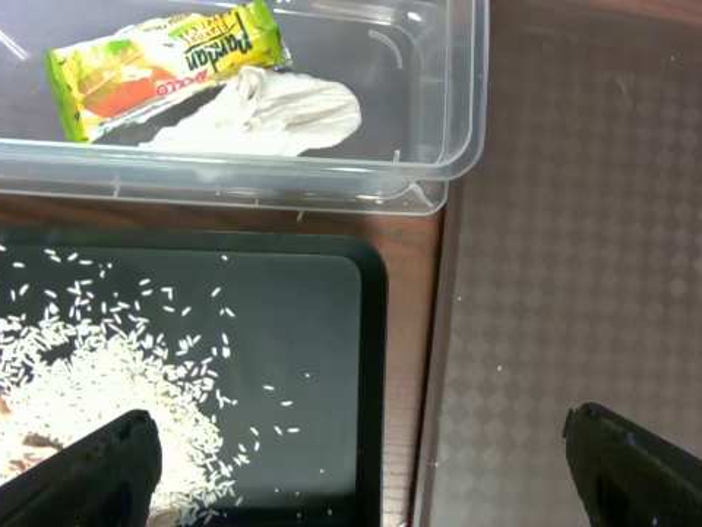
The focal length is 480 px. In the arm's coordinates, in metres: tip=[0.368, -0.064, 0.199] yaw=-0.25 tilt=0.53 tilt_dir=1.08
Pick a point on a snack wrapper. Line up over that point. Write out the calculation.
Snack wrapper: at (126, 73)
Where the gripper would land: (311, 337)
Error right in the picture: about -0.110 m
Error up in the picture: about 0.152 m
Picture right, in the arm's axes = (cos(yaw), sin(yaw)) = (cos(-0.25), sin(-0.25)) = (0.969, -0.247)
Picture up, in the arm's axes = (-sin(yaw), cos(yaw)) = (0.247, 0.969)
Move = error right * picture right + error up * picture up = -0.110 * (0.969, -0.247) + 0.152 * (0.247, 0.969) = (-0.069, 0.174) m
Goal = tip + move = (0.368, -0.064) + (-0.069, 0.174) = (0.299, 0.110) m
Length of the move = sqrt((-0.069)^2 + 0.174^2) = 0.187 m
Lined up before the move (within 0.02 m)? 0.187 >= 0.02, so no
